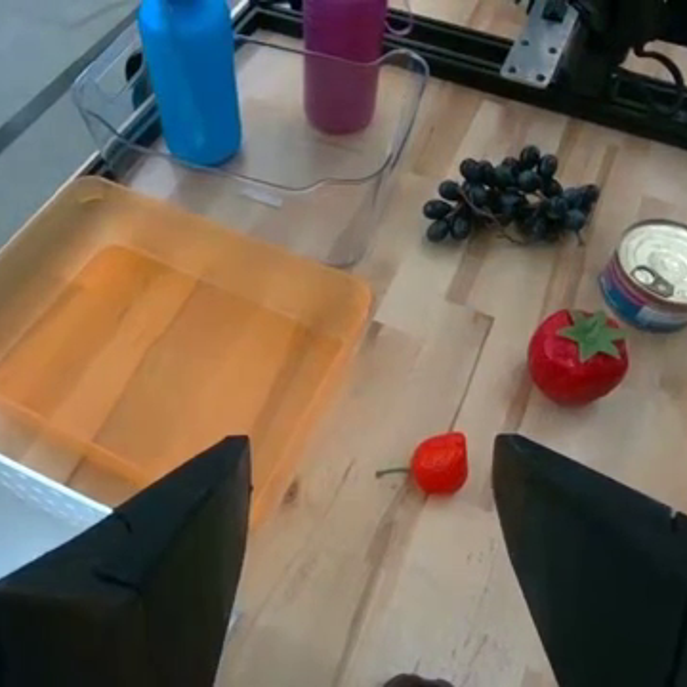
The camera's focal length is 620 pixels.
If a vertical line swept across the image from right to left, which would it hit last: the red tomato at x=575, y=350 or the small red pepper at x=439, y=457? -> The small red pepper
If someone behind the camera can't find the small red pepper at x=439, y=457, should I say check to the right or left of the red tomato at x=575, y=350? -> Left
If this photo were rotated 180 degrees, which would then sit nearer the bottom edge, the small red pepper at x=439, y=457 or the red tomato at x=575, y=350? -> The red tomato
